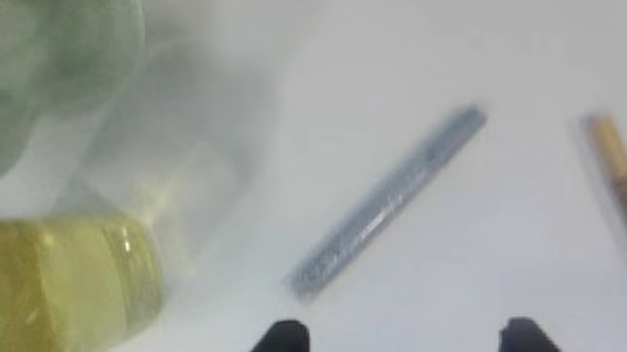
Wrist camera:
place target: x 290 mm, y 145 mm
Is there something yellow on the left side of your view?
Yes, there is.
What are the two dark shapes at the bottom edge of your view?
The tips of my gripper.
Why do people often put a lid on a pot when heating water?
A lid keeps the heat in, so the water boils faster.
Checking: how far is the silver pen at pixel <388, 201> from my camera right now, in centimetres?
35.5
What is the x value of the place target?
The x value of the place target is 290 mm.
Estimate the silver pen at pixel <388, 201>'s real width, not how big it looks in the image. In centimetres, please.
1.8
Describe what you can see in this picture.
A blurry view of a pale surface shows a thin grey stick-like object in the middle, a clear yellow object and a greenish see-through one on the left, a brownish stick at the right edge, and two dark gripper tips at the bottom.
